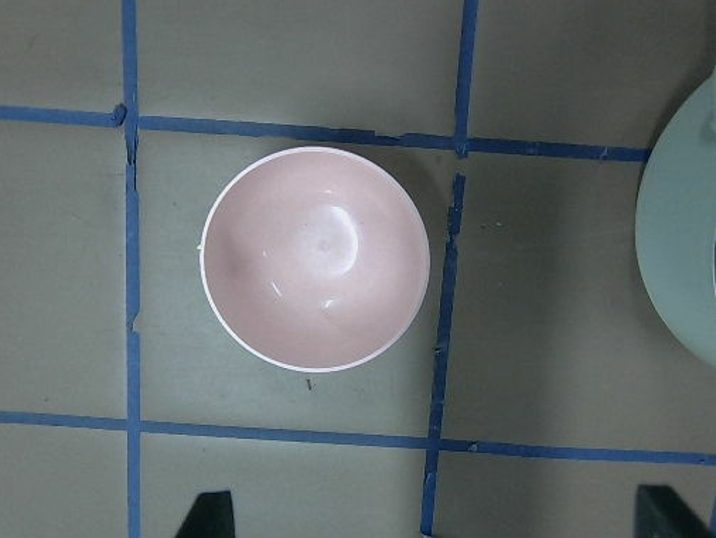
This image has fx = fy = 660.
**Need depth of the point at <268, 332> from the camera. Answer in m. Round it.**
Approximately 0.46 metres.

**Under 1 metre from the camera, the point at <537, 507>?**
Yes.

**please estimate depth for the point at <113, 149>
Answer in m. Round it.**
Close to 0.48 metres.

**From this vantage point, how far off is the point at <3, 149>, in m? Round it.**
Looks like 0.49 metres.

**How far from the camera would you say the point at <394, 415> is, in m? Round it.**
I'd estimate 0.52 metres.

**How far back from the lens is the point at <135, 230>, in m? Round it.**
It's 0.50 metres away.

